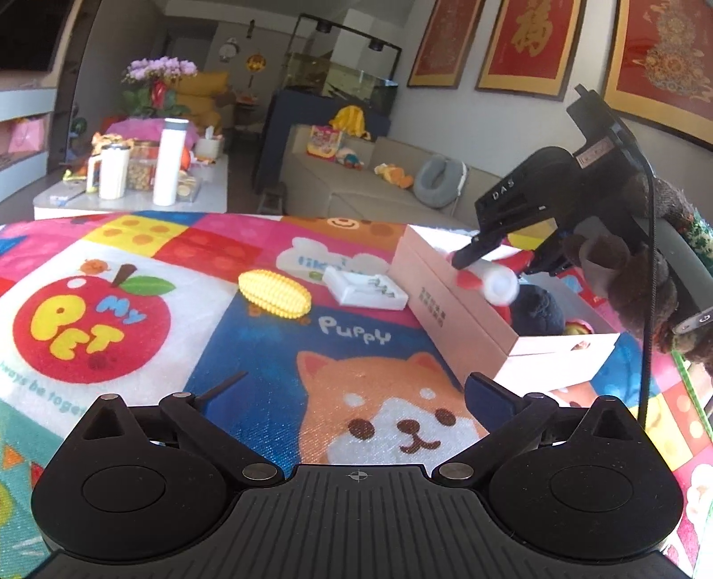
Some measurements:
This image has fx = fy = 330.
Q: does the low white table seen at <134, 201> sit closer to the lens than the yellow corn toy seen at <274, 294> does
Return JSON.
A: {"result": false}
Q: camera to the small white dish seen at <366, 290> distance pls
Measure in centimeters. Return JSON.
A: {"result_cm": 32.0}
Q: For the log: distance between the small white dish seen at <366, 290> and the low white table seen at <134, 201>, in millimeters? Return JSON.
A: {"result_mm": 715}
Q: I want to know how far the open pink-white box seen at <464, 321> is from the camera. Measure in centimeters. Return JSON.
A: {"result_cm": 25.5}
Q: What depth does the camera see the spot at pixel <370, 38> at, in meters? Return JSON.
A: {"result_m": 2.324}
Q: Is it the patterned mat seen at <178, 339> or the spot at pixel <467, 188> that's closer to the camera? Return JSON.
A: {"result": "patterned mat seen at <178, 339>"}
